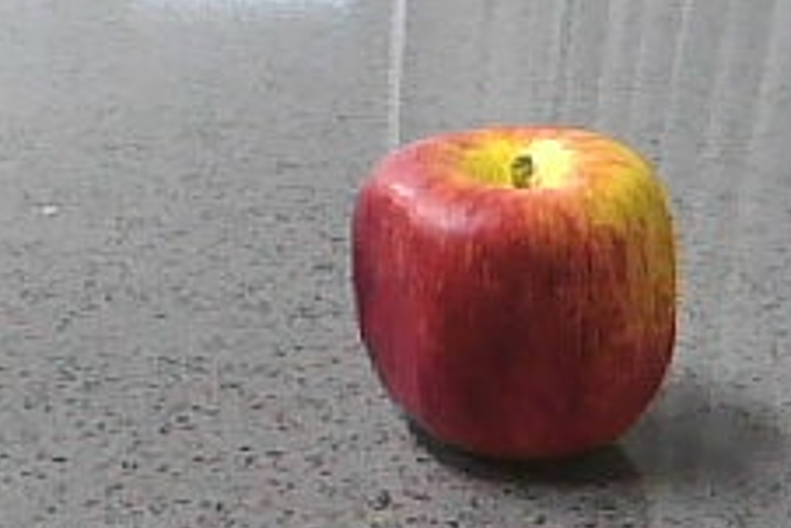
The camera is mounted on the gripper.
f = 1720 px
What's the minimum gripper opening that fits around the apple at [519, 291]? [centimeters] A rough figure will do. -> 7 centimeters
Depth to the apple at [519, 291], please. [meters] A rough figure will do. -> 0.35 meters
